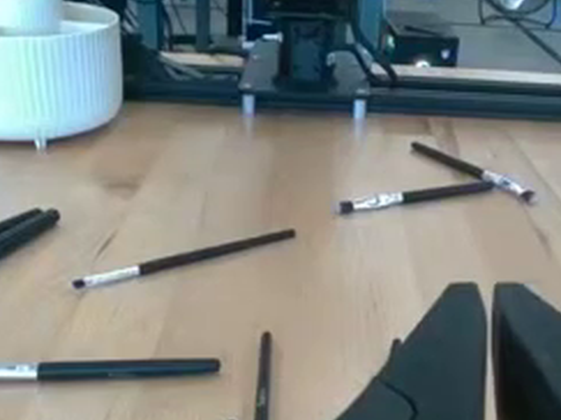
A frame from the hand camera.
### Which is nearer to us in this shot, the spot at (x=229, y=169) or the spot at (x=354, y=268)?
spot at (x=354, y=268)

### Work out whether the spot at (x=195, y=388) or the spot at (x=409, y=393) is the more distant one.
spot at (x=195, y=388)

### So is the spot at (x=79, y=86) further from the camera than 46cm, would you say?
Yes

### Taking depth into account, what's the distance between the spot at (x=358, y=324) and the spot at (x=1, y=291) (cm)?
20

### How far away does the spot at (x=1, y=291) sit from the point where this was shot (cm)?
44

